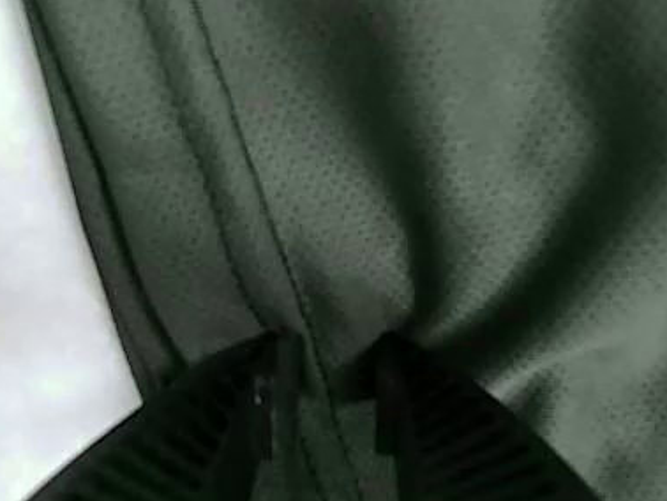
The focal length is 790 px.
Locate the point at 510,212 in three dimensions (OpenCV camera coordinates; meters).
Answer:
(0.026, -0.006, 0.117)

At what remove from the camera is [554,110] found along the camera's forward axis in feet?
0.375

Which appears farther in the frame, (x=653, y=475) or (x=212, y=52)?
(x=653, y=475)

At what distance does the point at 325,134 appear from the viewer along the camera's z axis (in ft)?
0.374

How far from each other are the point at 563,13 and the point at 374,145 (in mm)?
32

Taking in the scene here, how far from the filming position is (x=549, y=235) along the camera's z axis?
0.119m

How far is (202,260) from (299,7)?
3.9 cm

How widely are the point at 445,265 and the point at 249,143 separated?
0.113 feet

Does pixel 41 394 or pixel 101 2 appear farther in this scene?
pixel 41 394

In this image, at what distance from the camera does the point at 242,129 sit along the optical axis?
11.2 cm

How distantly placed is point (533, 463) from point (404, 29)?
0.191 feet

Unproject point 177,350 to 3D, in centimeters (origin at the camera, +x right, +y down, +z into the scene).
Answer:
(-2.4, 1.6, 12.5)

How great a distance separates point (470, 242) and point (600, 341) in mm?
26

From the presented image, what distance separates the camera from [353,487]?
13.3cm

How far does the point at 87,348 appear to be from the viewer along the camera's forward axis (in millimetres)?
126

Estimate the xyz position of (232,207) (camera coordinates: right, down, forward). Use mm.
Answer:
(-15, -6, 114)

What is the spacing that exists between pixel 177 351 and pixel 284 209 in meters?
0.029

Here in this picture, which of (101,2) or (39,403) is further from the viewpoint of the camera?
(39,403)

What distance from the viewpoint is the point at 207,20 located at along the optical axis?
0.352ft

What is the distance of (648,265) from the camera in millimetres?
115

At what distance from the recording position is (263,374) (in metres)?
0.114
